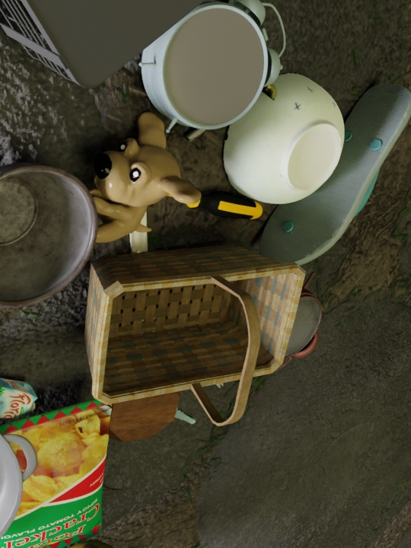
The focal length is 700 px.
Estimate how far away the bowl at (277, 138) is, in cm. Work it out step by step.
Opposite edges: (236, 190), (331, 95)
True size parallel to the image plane ≈ 15.5 cm
Apparent size = √((331 − 236)² + (190 − 95)²) = 134 px
Depth = focal length × true size / apparent size = 700 × 15.5 / 134 = 81.0 cm
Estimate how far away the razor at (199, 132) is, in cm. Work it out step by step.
Opposite edges: (185, 135), (276, 90)
True size parallel to the image plane ≈ 11.1 cm
Apparent size = √((276 − 185)² + (135 − 90)²) = 102 px
Depth = focal length × true size / apparent size = 700 × 11.1 / 102 = 76.2 cm
